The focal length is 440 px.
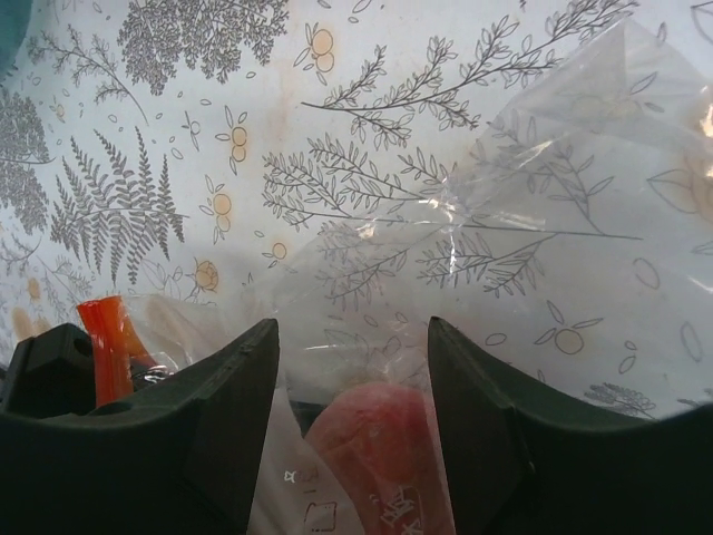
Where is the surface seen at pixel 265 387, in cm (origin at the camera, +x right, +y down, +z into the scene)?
(-2.6, 3.3, 12.6)

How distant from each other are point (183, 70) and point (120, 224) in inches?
4.35

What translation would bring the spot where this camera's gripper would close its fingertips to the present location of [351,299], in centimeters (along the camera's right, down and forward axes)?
(-0.1, -0.7, 4.8)

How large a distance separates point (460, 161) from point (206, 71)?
0.136 m

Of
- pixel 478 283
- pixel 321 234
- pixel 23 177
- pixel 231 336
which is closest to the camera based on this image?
pixel 478 283

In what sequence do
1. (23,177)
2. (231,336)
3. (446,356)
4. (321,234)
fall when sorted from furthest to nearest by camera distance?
(23,177), (231,336), (321,234), (446,356)

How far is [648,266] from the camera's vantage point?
5.33 inches

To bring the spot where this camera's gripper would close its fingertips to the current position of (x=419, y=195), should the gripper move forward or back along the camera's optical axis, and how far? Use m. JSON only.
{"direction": "forward", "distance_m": 0.020}

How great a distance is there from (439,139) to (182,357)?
16.7 centimetres

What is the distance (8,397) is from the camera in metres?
0.136

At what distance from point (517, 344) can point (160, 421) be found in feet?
0.438

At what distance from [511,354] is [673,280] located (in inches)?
2.27

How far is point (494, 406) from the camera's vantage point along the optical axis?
78 mm

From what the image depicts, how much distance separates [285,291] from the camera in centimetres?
21.6

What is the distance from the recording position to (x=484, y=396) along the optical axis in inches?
3.30

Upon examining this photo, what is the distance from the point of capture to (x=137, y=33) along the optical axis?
232 mm

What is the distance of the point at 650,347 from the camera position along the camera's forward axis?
14.0cm

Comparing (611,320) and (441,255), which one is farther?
(441,255)

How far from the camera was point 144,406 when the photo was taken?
0.075m

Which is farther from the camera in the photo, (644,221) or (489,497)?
(644,221)

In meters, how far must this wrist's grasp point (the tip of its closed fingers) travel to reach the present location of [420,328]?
0.043

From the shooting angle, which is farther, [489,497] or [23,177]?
[23,177]

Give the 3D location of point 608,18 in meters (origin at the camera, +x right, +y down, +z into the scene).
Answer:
(0.074, -0.075, 0.127)

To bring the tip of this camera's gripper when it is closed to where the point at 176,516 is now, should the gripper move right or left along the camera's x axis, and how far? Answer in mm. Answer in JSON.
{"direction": "left", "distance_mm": 27}

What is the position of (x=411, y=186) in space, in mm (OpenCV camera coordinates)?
(21, -33, 171)

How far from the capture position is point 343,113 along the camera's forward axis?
179 millimetres
